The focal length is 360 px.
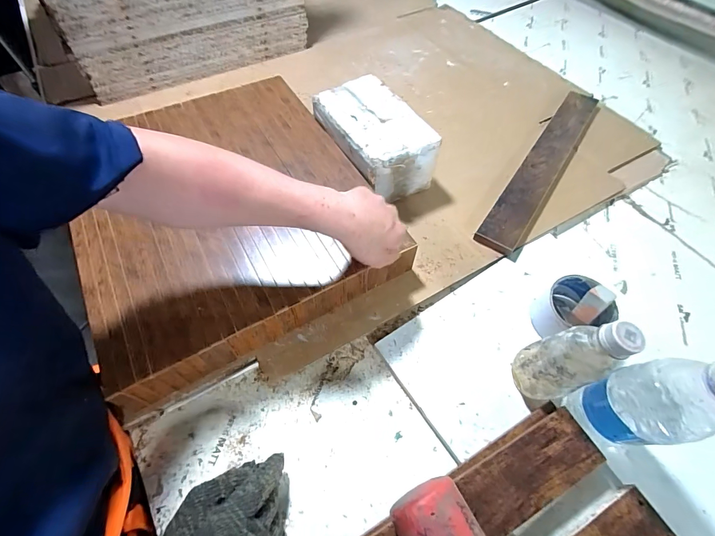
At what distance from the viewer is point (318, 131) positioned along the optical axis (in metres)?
0.60

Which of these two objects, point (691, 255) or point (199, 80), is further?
point (199, 80)

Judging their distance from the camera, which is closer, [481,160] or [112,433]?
[112,433]

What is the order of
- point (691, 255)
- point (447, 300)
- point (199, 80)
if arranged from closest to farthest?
point (447, 300) → point (691, 255) → point (199, 80)

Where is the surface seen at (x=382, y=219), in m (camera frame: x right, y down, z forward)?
(0.027, -0.052, 0.386)

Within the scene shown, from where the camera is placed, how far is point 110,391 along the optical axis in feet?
1.19

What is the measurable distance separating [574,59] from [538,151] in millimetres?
404

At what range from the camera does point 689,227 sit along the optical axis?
58.5cm

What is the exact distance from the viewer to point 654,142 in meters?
0.68

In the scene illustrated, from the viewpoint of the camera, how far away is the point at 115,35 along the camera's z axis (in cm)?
64.1

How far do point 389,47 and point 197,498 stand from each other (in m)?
0.92

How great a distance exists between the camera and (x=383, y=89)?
588 mm

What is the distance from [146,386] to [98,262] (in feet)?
0.58

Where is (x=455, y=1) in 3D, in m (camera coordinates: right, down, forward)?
(0.275, -0.749, 1.003)

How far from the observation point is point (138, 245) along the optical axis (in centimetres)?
46.1

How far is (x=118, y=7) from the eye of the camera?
61.2cm

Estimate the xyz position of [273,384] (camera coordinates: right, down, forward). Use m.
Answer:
(-0.104, 0.145, 0.442)

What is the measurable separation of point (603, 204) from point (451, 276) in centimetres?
31.8

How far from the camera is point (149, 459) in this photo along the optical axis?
0.40m

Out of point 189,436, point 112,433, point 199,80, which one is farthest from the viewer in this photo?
point 199,80

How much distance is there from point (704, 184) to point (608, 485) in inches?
22.68

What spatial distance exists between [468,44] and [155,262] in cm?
84.1

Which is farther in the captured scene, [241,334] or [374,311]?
[374,311]
